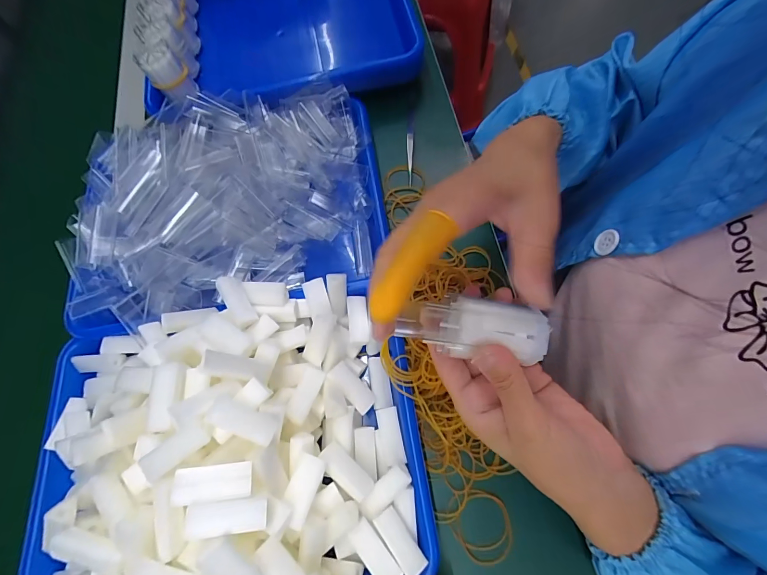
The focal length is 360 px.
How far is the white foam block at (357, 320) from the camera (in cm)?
32.4
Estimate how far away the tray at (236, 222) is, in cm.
36.7
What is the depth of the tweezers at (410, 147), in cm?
42.9
